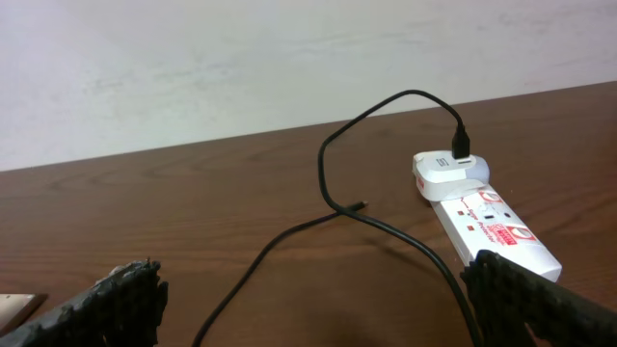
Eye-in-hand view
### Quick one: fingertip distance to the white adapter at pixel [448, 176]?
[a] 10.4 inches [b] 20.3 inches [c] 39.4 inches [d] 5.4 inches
a

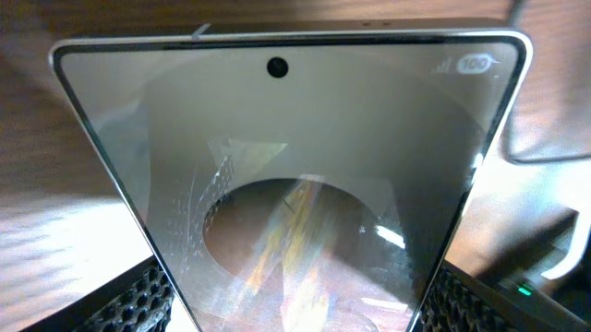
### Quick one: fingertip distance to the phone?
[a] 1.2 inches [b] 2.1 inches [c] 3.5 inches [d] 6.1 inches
b

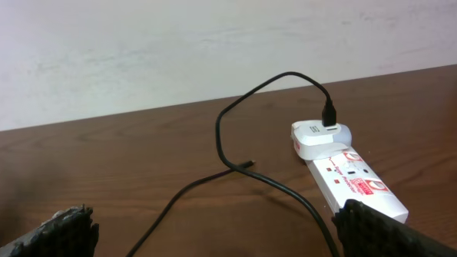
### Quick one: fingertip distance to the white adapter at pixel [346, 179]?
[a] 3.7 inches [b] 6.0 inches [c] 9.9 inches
c

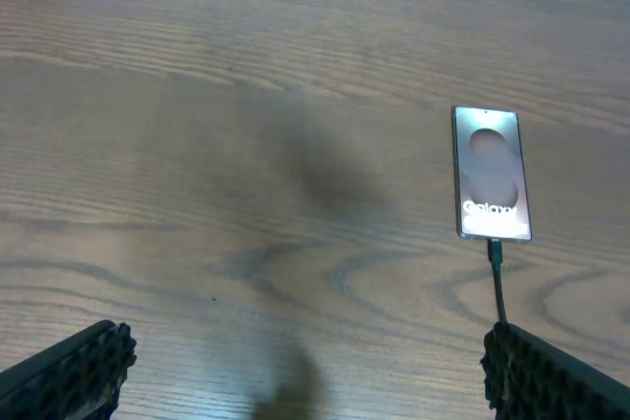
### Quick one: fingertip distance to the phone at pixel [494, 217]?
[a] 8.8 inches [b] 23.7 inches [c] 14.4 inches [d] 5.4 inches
c

